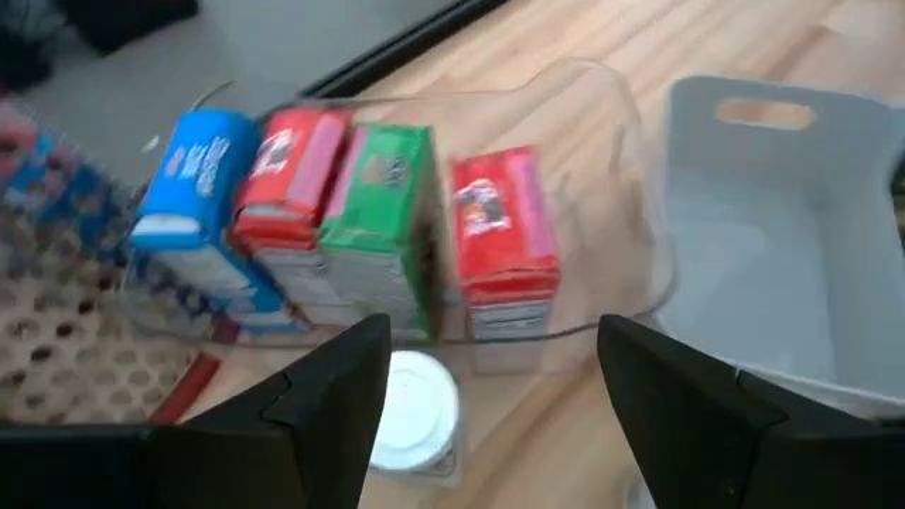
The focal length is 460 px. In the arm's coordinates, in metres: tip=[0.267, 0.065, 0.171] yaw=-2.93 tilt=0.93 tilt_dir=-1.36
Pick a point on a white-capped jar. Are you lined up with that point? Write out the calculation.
White-capped jar: pixel (409, 413)
Going straight down, the gripper lands at: (477, 467)
Gap right in the picture ~ -0.029 m
Gap up in the picture ~ 0.002 m
Picture right, in the arm's axes = (cos(yaw), sin(yaw)) = (cos(-2.93), sin(-2.93)) = (-0.978, -0.210)
Picture up, in the arm's axes = (-sin(yaw), cos(yaw)) = (0.210, -0.978)
Move = gap right * picture right + gap up * picture up = -0.029 * (-0.978, -0.210) + 0.002 * (0.210, -0.978) = (0.029, 0.004) m
New position = tip + move = (0.267, 0.065) + (0.029, 0.004) = (0.296, 0.069) m
Length of the move = sqrt(0.029**2 + 0.004**2) = 0.029 m
Lined up (within 0.02 m)? 0.029 >= 0.02, so no
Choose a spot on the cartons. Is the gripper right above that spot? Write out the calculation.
Cartons: pixel (389, 226)
Going straight down, the gripper lands at: (477, 467)
Gap right in the picture ~ -0.039 m
Gap up in the picture ~ 0.075 m
Picture right, in the arm's axes = (cos(yaw), sin(yaw)) = (cos(-2.93), sin(-2.93)) = (-0.978, -0.210)
Picture up, in the arm's axes = (-sin(yaw), cos(yaw)) = (0.210, -0.978)
Move = gap right * picture right + gap up * picture up = -0.039 * (-0.978, -0.210) + 0.075 * (0.210, -0.978) = (0.054, -0.065) m
New position = tip + move = (0.267, 0.065) + (0.054, -0.065) = (0.321, 0.000) m
Length of the move = sqrt(0.054**2 + (-0.065)**2) = 0.085 m
Lined up (within 0.02 m)? 0.085 >= 0.02, so no
